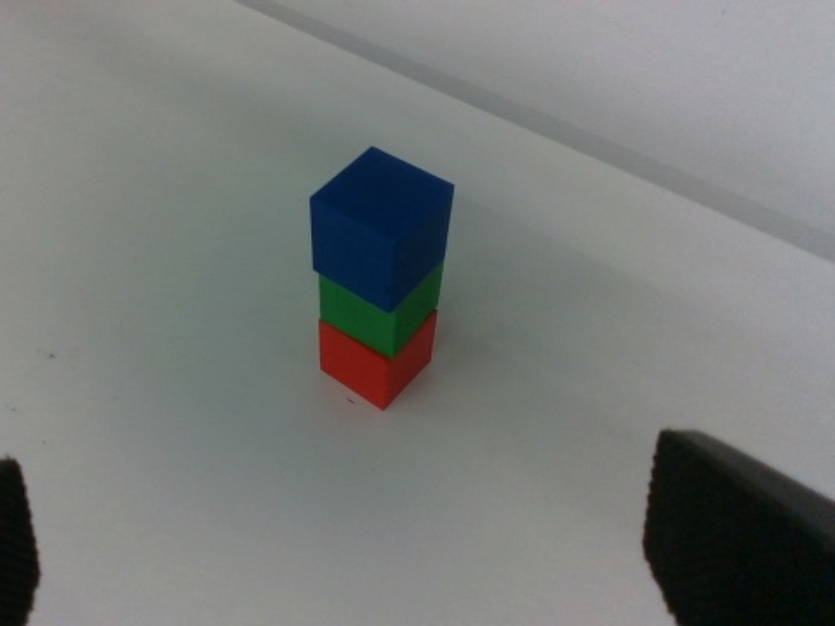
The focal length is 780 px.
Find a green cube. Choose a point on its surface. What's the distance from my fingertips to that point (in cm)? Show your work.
Where the fingertips would meet: pixel (350, 529), depth ≈ 11.9 cm
Green cube: pixel (380, 329), depth ≈ 40.9 cm
Forward = object depth - fingertip depth = 40.9 - 11.9 = 29.0 cm
Right of the fingertips ≈ 3.4 cm
Down from the fingertips ≈ -2.6 cm
Total distance = sqrt(forward^2 + right^2 + down^2) = sqrt(29.0^2 + 3.4^2 + (-2.6)^2) = 29.3 cm
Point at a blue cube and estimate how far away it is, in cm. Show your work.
Location: (380, 209)
Edge pixels: (344, 285), (413, 165)
Apparent span = sqrt((413 - 344)^2 + (285 - 165)^2) = 138 px
Actual span ≈ 6.7 cm
Depth = focal length * actual span / apparent span = 780 * 6.7 / 138 = 37.9 cm
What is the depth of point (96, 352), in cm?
49.0
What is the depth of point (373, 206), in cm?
35.8
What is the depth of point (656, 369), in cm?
48.4
